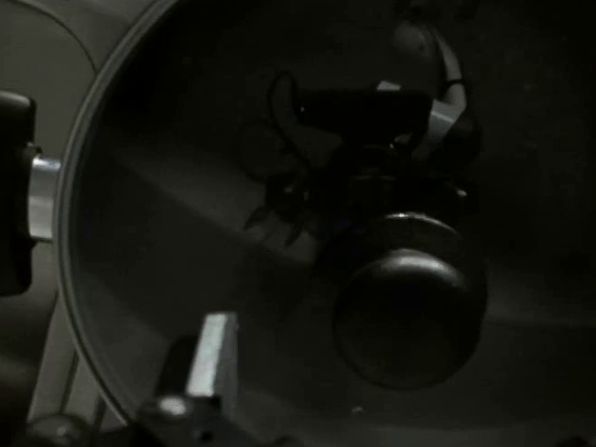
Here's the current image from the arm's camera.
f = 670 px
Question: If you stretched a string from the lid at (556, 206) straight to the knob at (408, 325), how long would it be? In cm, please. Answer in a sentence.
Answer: The Euclidean distance from the lid at (556, 206) to the knob at (408, 325) measures 15.1 cm.

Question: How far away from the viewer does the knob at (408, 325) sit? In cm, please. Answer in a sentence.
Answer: The camera sees the knob at (408, 325) at a depth of 20.7 cm.

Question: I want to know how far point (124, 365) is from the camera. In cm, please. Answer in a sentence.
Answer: The camera sees point (124, 365) at a depth of 28.3 cm.

